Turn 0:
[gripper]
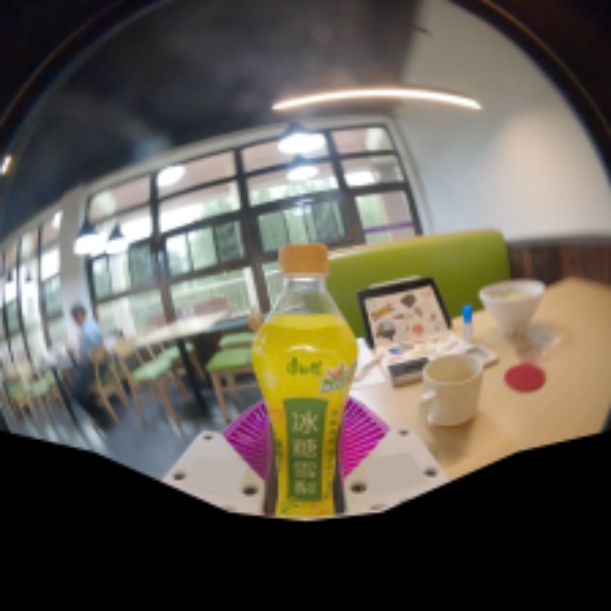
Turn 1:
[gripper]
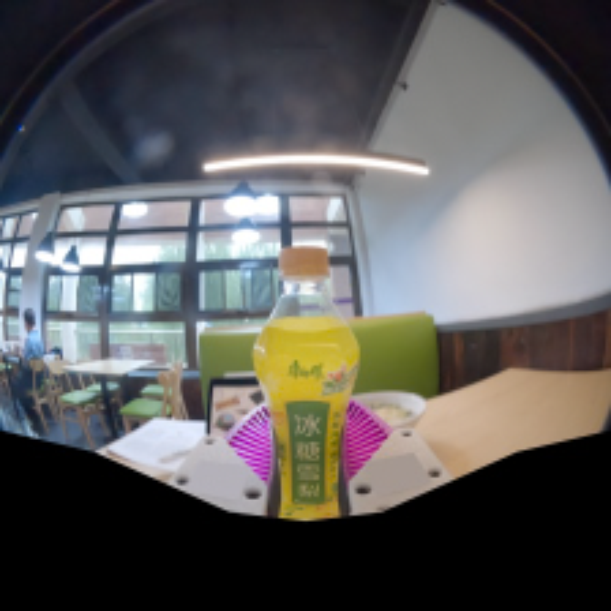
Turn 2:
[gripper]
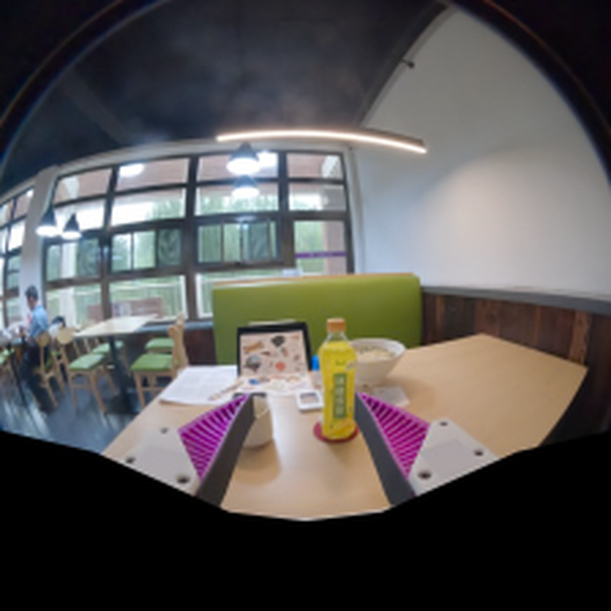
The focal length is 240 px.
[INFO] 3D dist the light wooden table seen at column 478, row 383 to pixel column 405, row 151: 2.1 meters
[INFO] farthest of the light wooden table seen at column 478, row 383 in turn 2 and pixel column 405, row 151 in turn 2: pixel column 405, row 151 in turn 2
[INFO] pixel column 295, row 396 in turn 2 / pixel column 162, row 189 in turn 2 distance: 3.4 meters
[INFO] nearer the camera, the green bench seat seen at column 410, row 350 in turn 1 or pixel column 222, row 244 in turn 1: the green bench seat seen at column 410, row 350 in turn 1
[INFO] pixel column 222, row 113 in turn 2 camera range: 2.1 meters
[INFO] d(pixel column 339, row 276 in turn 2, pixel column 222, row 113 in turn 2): 2.6 meters
